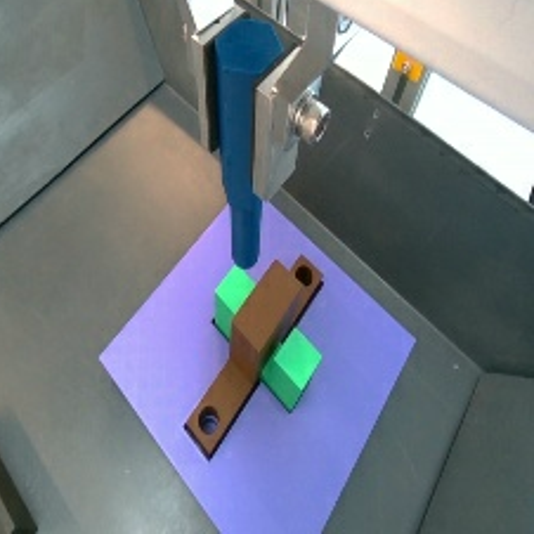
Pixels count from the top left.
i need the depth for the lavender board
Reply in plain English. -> From the look of it, the lavender board is 12.8 inches from the camera.
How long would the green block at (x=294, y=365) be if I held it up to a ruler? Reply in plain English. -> The physical length of the green block at (x=294, y=365) comes to roughly 2.1 inches.
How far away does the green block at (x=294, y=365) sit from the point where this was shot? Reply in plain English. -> The estimated depth of the green block at (x=294, y=365) from the camera is 12.2 inches.
